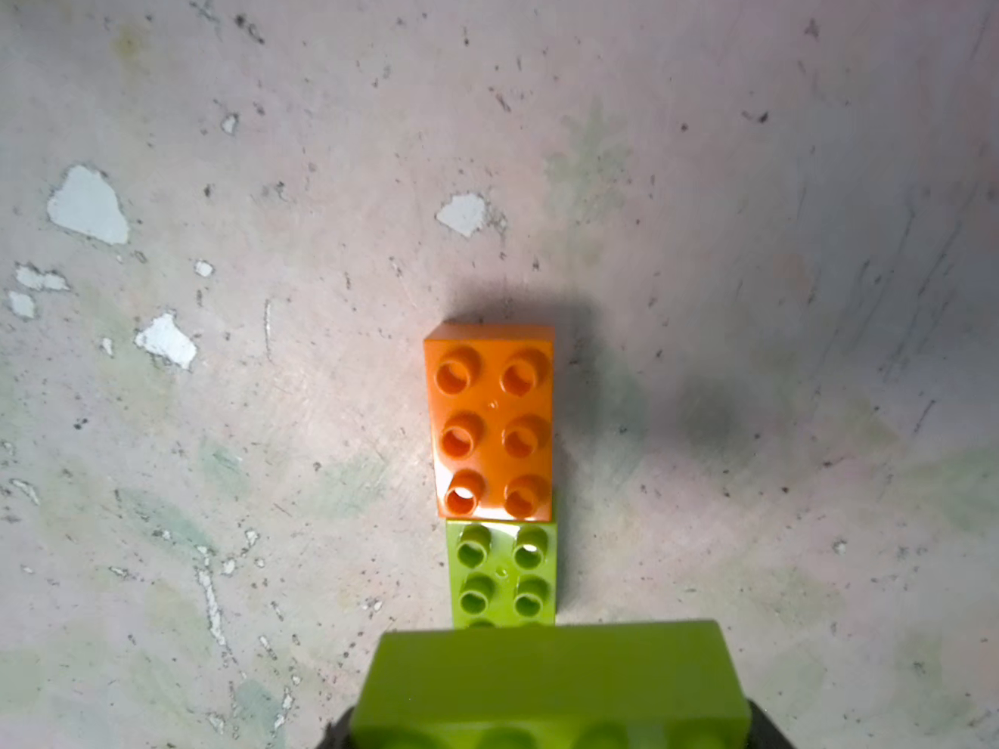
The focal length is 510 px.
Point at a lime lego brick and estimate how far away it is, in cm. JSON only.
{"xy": [503, 554], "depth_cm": 14.5}
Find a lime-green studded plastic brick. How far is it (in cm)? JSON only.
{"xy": [528, 733], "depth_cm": 8.0}
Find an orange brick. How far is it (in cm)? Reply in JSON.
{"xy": [488, 365], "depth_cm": 12.7}
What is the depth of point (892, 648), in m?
0.174
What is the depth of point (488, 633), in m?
0.092
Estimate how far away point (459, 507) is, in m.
0.137
